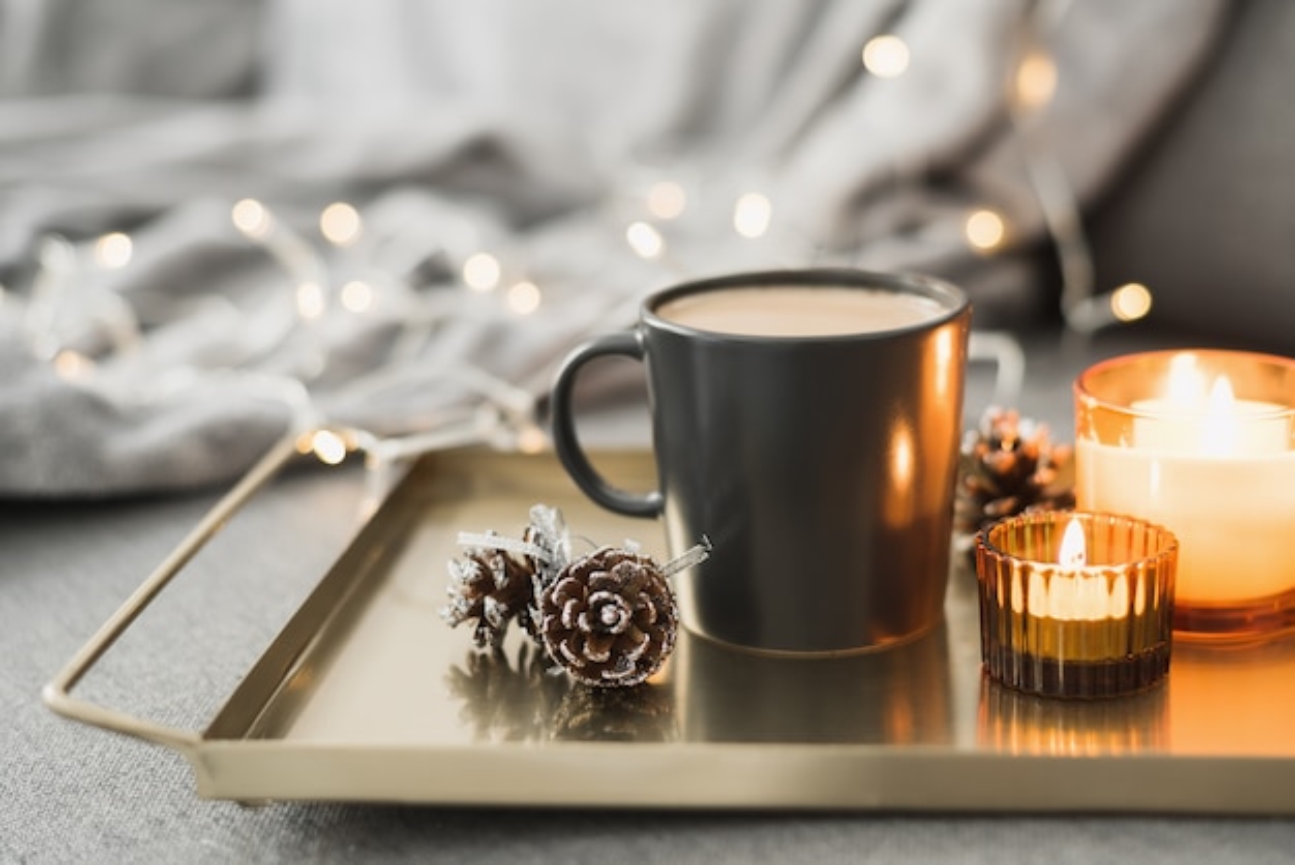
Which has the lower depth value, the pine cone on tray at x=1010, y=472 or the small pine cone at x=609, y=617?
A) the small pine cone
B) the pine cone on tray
A
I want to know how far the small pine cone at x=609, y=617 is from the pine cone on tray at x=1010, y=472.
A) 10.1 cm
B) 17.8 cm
B
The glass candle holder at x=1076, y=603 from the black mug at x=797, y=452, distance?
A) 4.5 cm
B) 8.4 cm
B
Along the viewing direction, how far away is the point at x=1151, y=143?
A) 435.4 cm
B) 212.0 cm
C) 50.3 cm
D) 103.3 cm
D
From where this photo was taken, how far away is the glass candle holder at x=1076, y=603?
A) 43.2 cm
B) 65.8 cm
B
